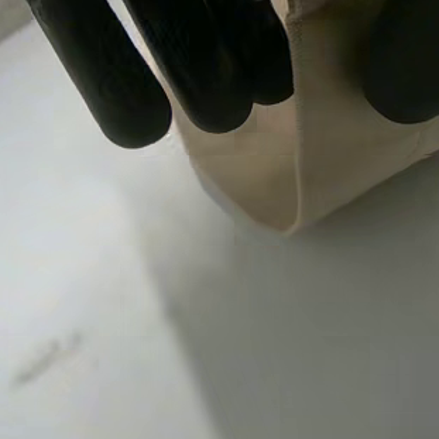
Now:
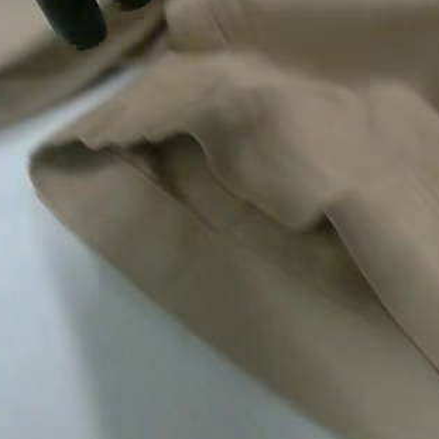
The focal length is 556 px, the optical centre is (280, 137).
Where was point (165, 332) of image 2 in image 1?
out of view
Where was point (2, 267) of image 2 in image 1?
[234, 321]
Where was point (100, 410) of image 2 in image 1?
out of view
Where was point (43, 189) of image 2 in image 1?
[260, 217]
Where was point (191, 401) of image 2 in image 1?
out of view
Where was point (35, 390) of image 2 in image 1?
out of view
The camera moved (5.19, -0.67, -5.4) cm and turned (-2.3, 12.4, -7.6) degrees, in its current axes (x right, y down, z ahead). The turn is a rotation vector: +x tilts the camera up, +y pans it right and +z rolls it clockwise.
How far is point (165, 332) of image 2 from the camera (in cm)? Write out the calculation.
In image 1: out of view, so can't triangulate
Depth by eye: about 17.7 cm
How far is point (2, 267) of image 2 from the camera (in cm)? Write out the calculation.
In image 1: (234, 321)
Lens distortion: small
Corrected for the turn = (234, 321) rotated by (2.3, -12.4, 7.6) degrees = (86, 288)
Disparity in x = 86 - 2 = 84 px
Pixels from centre = 86 - 280 = -194 px
Depth = (focal length * move right - pixels from centre * move ahead) / disparity = (556 * 5.19 - (-194) * (-5.4)) / 84 = (2885.64 - 1047.6) / 84 = 1838.04 / 84 = 21.9 cm
